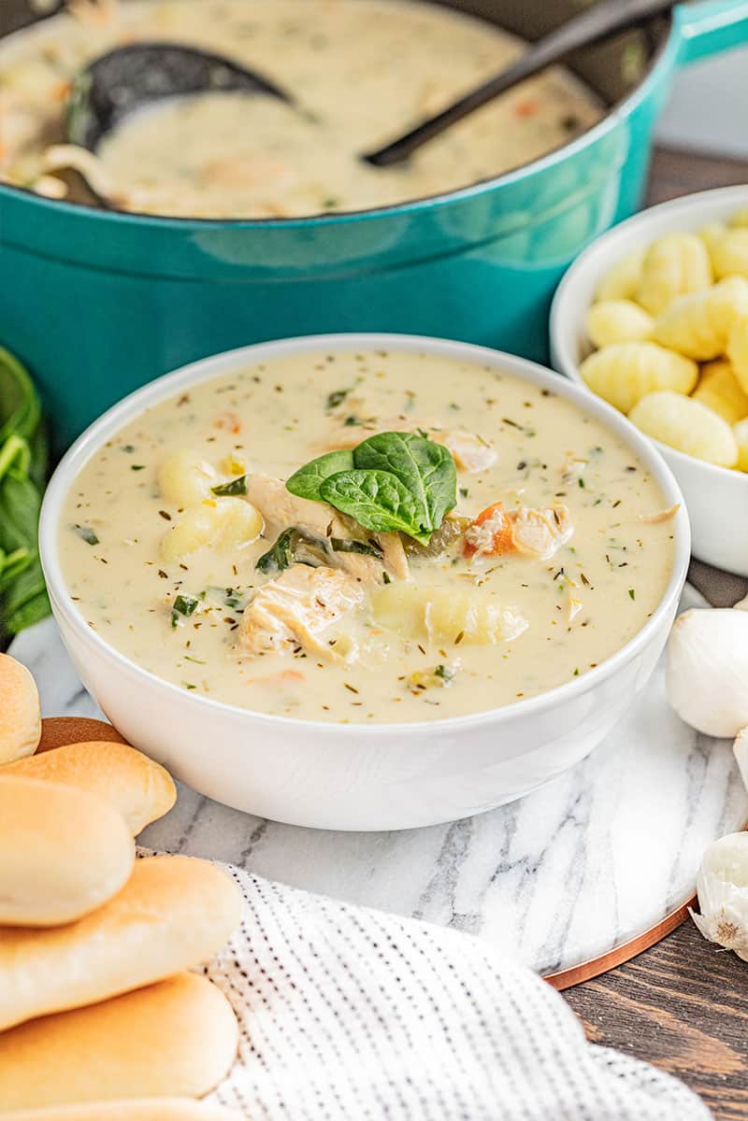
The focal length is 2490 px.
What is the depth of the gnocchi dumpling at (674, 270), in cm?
74.4
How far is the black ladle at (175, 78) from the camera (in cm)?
85.7
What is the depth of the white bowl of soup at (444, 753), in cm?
62.5
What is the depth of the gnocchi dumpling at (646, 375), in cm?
71.3
